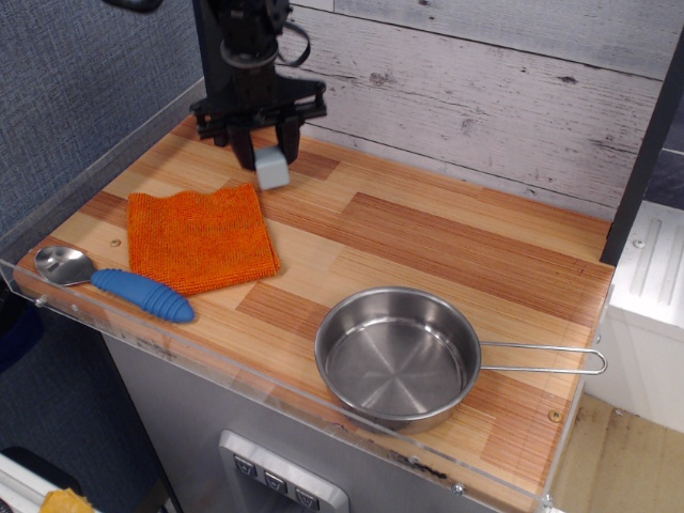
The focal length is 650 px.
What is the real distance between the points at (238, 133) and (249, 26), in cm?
9.2
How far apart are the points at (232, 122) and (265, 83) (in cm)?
4.5
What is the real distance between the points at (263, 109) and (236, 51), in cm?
5.1
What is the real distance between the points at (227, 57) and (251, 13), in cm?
4.0
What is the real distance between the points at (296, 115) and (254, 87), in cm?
4.3
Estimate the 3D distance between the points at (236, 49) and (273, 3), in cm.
4.5
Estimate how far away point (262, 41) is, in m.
0.433
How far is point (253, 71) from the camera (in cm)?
45.6
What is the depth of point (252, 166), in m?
0.530
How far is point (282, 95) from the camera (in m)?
0.489
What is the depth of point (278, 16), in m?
0.429
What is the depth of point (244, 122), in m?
0.499
